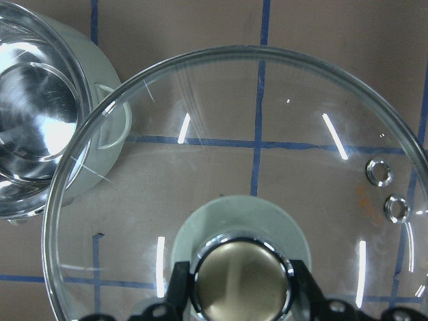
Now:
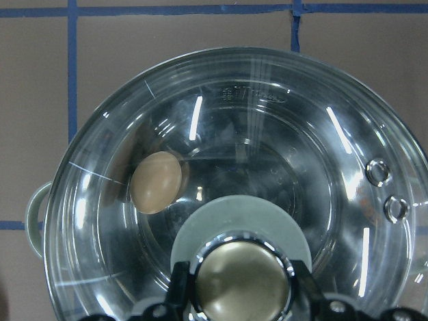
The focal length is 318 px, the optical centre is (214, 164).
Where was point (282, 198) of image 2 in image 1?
[69, 107]
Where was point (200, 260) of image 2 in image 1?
moved
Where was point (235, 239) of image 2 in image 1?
moved
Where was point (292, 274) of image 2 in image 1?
moved
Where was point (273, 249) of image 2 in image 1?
moved
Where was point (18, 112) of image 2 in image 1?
out of view
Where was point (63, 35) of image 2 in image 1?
out of view
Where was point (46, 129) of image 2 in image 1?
out of view
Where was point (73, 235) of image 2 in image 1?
out of view
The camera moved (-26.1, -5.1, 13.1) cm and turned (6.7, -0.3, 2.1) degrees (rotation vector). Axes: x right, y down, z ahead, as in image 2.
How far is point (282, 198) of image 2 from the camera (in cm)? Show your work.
Match in image 1: (69, 107)
Lens distortion: small
Without the rotation = (69, 107) rotated by (-6.7, 0.3, -2.1) degrees = (72, 150)
Disparity in x = 72 − 282 = -210 px
Pixels from centre = 72 − 214 = -142 px
Depth = (focal length × move right − pixels from centre × move ahead) ÷ disparity = (318 × (-26.1) − (-142) × 13.1) ÷ (-210) = (-8299.8 − (-1860.2)) ÷ (-210) = -6439.6 ÷ (-210) = 30.7 cm
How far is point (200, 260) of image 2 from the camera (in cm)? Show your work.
Match in image 1: it moved, so can't triangulate
Depth ≈ 14.3 cm
